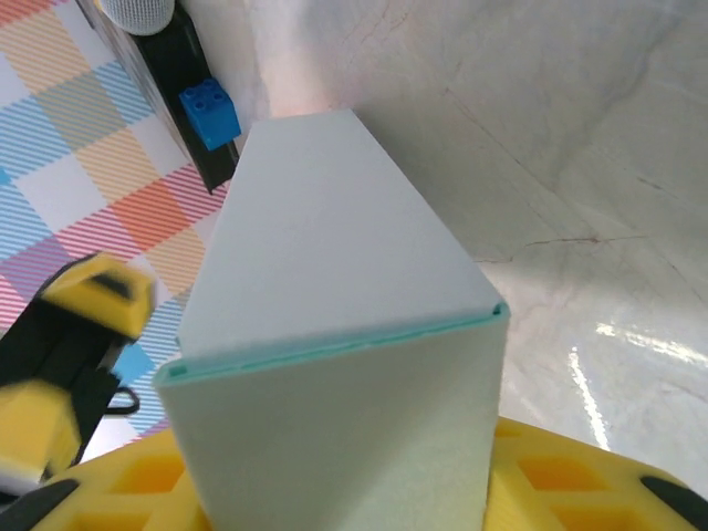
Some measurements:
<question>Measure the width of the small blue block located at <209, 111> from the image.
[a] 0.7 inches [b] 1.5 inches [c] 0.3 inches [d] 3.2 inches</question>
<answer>[b] 1.5 inches</answer>
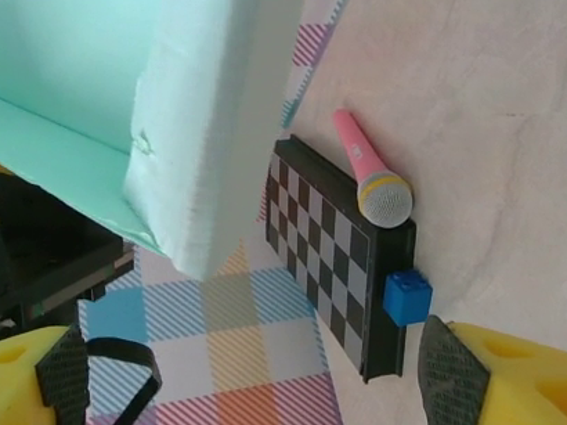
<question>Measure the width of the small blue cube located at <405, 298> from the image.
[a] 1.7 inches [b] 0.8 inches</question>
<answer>[a] 1.7 inches</answer>
